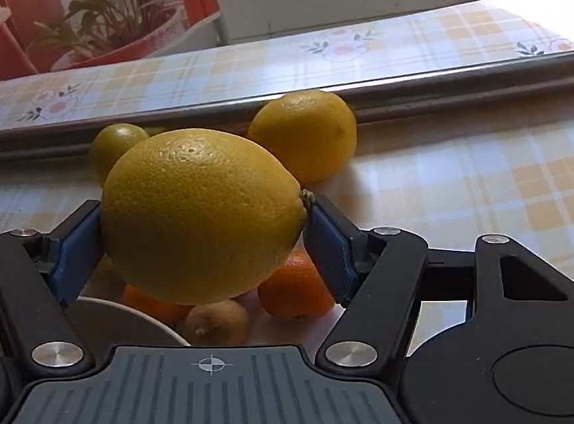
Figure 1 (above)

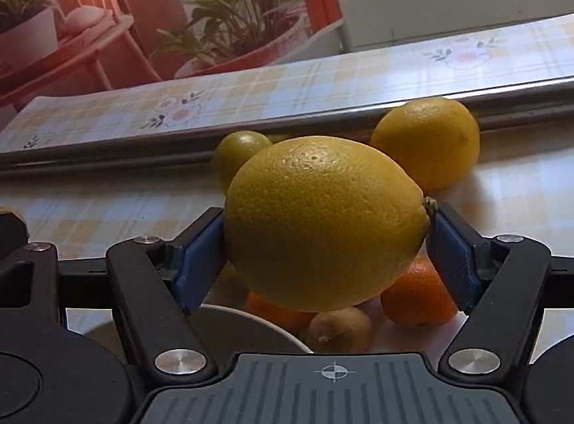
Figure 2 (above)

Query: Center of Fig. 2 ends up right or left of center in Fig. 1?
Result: Left.
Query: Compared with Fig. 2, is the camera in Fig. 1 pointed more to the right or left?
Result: Right.
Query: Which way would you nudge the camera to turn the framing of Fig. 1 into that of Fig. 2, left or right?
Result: Left.
